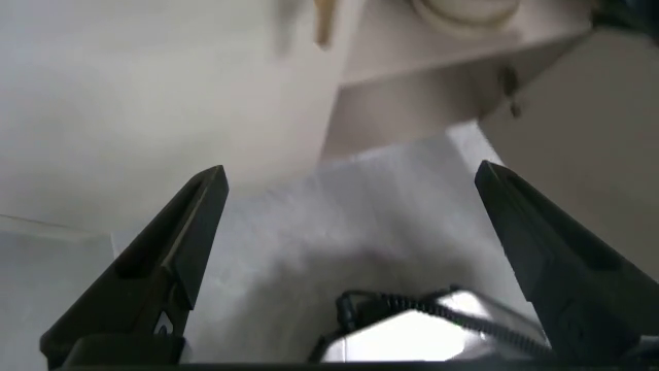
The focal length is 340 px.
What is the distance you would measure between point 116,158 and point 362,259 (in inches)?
21.51

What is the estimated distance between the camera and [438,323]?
49.9cm

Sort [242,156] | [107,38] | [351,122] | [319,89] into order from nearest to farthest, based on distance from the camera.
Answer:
1. [107,38]
2. [319,89]
3. [242,156]
4. [351,122]

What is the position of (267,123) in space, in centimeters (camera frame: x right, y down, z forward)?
(-7.0, -7.6, 38.7)

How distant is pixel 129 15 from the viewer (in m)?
0.190

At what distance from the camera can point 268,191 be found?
0.763 meters

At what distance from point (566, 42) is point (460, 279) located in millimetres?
521

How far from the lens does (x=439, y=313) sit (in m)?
0.496

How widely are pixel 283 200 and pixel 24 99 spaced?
55.6 centimetres

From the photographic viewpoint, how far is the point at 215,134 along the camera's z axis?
0.369 m

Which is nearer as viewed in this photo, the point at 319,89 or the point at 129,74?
the point at 129,74

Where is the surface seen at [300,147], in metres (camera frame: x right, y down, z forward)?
(-0.042, -0.063, 0.508)

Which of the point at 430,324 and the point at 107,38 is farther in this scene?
the point at 430,324

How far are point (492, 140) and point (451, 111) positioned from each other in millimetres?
105

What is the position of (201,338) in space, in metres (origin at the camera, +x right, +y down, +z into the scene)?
(-0.258, 0.305, 0.680)

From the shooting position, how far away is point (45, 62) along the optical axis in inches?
7.88

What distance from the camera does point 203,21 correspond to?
212mm

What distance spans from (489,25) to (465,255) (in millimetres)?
545

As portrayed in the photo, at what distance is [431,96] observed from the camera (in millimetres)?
717

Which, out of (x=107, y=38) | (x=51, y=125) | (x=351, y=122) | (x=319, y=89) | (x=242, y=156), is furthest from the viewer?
(x=351, y=122)

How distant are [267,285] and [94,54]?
0.589 m

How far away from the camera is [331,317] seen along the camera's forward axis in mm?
720

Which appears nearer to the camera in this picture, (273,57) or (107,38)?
(107,38)
